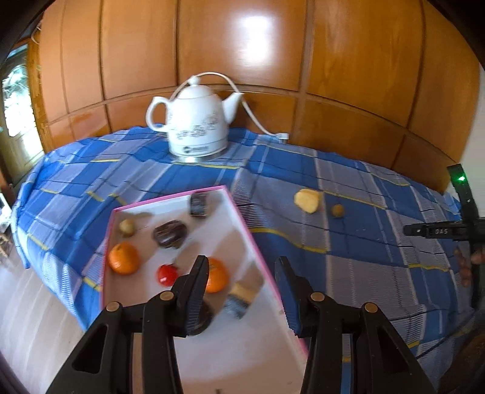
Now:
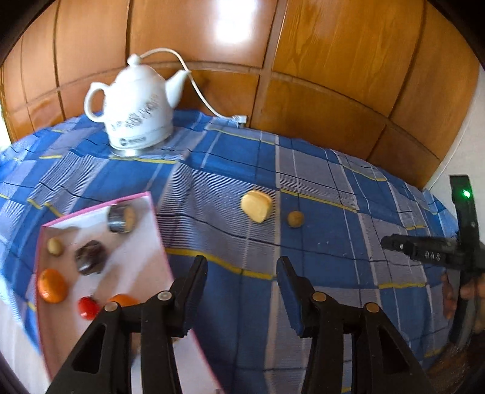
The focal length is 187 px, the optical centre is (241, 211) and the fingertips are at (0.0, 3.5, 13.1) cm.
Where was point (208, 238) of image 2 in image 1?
[276, 221]
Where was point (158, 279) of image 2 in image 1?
[239, 252]
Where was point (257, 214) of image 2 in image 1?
[308, 207]
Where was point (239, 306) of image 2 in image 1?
[304, 270]
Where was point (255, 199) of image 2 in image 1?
[307, 194]
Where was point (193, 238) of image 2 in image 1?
[265, 220]
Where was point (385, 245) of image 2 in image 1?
[406, 231]
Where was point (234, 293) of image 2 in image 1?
[298, 262]
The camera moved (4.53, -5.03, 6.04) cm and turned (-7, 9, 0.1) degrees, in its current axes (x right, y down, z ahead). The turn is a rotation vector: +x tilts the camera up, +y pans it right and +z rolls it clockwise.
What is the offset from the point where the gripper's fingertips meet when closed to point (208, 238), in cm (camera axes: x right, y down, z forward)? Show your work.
Match in image 1: (276, 221)
Lens distortion: small
Corrected for the turn = (276, 221) rotated by (7, -9, -0.1) degrees = (246, 198)
Disparity in y = 198 - 238 = -40 px
Pixels from centre = 198 - 211 = -13 px
Depth = (focal length * move down - pixels from centre * move ahead) / disparity = (187 * (-5.03) - (-13) * 6.04) / (-40) = (-940.61 - (-78.52)) / (-40) = -862.09 / (-40) = 21.6 cm
Right of the camera = (x - centre x) * depth / focal length = (208 - 241) * 21.6 / 187 = -3.8 cm
Down from the camera = (y - centre y) * depth / focal length = (238 - 211) * 21.6 / 187 = 3.1 cm
Offset = (right, down, depth) - fingertips = (-3.8, 3.1, 21.6) - (0.0, 3.5, 13.1) = (-3.8, -0.4, 8.5) cm
Between the fingers? no
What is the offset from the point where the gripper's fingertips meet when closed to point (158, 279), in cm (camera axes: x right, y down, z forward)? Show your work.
Match in image 1: (239, 252)
Lens distortion: too large to triangulate
Depth: about 17.8 cm
Right of the camera: about -8.9 cm
Down from the camera: about 7.4 cm
Offset = (right, down, depth) - fingertips = (-8.9, 7.4, 17.8) - (0.0, 3.5, 13.1) = (-8.9, 3.9, 4.7) cm
Between the fingers? no
